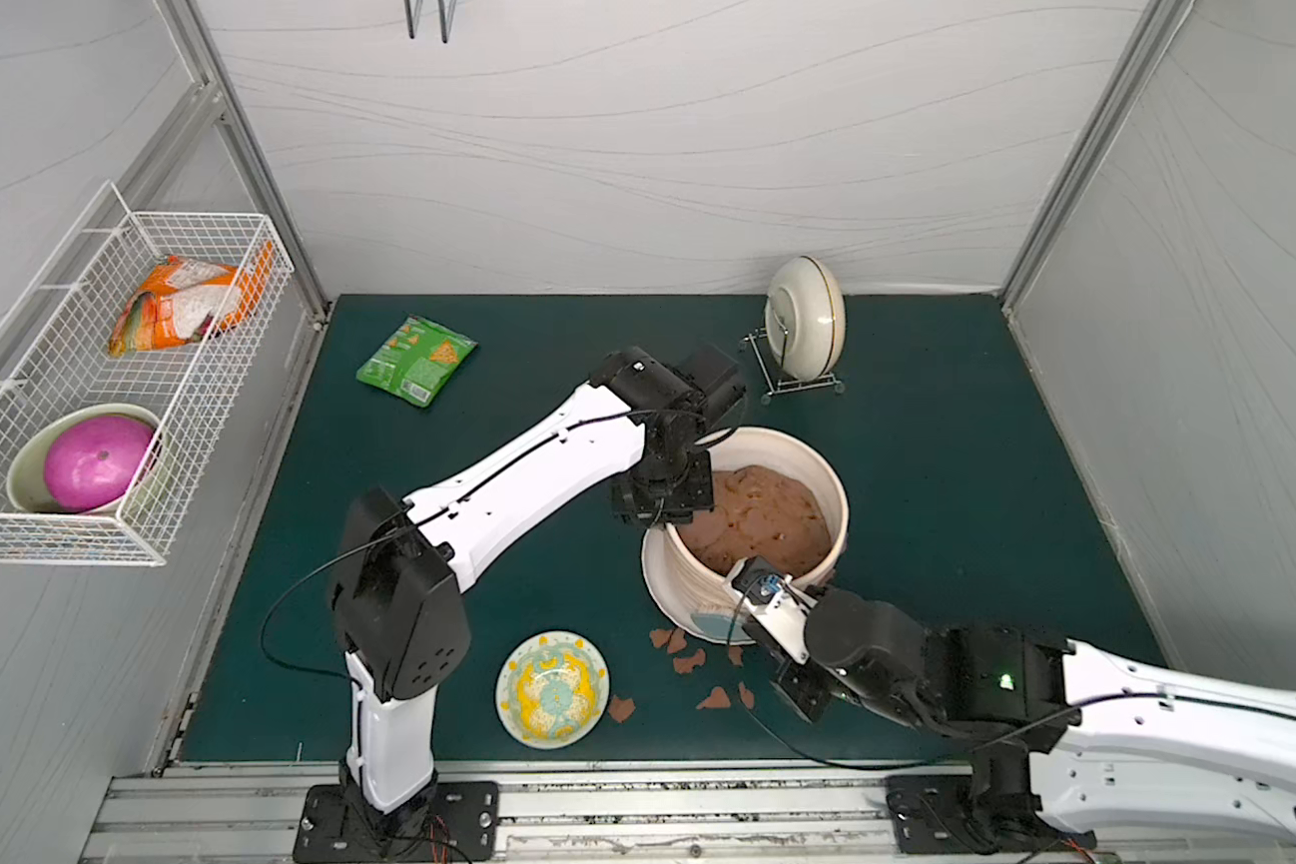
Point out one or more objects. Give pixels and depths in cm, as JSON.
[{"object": "pale green bowl", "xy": [28, 487], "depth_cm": 58.4}, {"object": "yellow patterned small plate", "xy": [553, 683], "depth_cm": 83.2}, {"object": "magenta bowl", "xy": [92, 460], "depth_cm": 57.9}, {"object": "mud flake on mat", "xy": [677, 639], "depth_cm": 85.9}, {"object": "cream plate on stand", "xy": [805, 313], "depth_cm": 99.0}, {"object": "green snack packet", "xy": [415, 363], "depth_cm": 111.4}]
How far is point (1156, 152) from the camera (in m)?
0.940
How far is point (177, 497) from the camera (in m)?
0.622
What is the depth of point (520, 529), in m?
0.520
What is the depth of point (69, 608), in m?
0.717
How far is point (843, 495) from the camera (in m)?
0.807
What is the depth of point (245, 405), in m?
0.721
